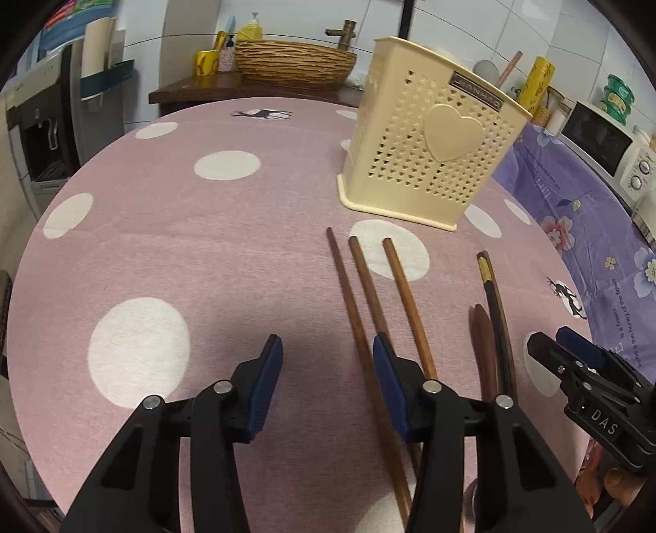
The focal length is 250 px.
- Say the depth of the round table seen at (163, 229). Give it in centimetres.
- Around 16.1 centimetres
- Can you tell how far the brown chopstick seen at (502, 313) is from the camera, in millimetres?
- Around 173 millimetres
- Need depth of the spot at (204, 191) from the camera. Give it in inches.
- Around 7.8 inches
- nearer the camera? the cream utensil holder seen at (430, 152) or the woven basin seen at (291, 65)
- The cream utensil holder
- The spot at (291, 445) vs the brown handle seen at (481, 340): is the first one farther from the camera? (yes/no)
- No
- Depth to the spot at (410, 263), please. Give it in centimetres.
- Around 19.6 centimetres
